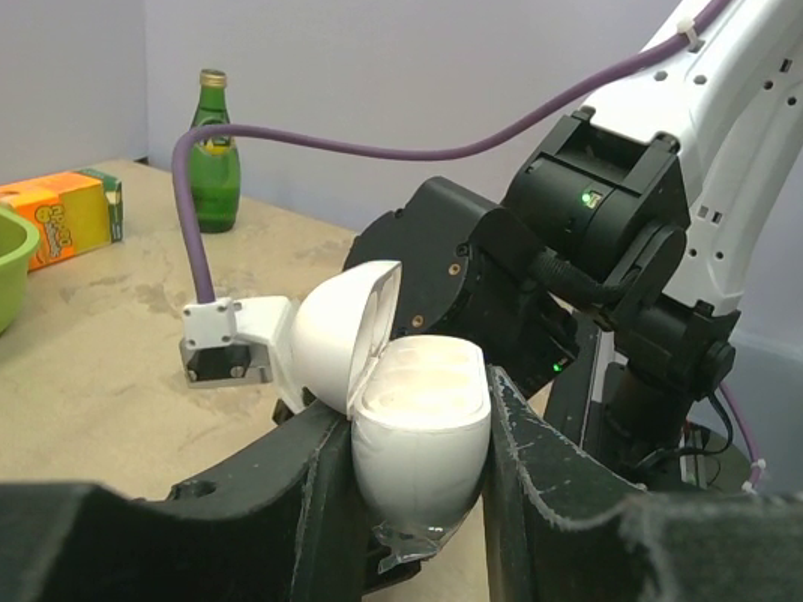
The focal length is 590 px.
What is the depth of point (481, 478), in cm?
10.2
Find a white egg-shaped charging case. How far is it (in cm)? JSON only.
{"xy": [413, 392], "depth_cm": 10.5}
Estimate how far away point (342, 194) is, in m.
0.84
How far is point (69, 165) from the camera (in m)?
0.79
